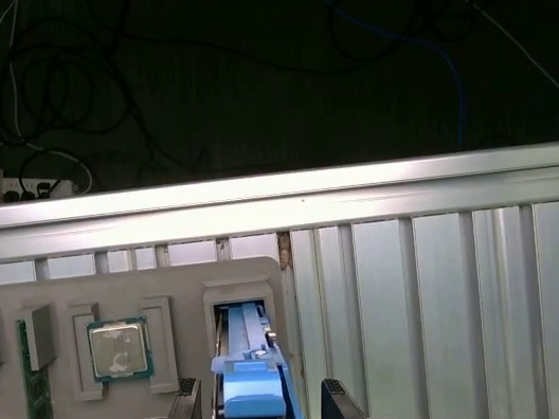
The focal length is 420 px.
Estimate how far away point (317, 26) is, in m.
1.083
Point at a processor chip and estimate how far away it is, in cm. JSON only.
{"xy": [119, 346], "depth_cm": 25.3}
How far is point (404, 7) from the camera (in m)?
1.082
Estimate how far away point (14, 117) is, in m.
1.103
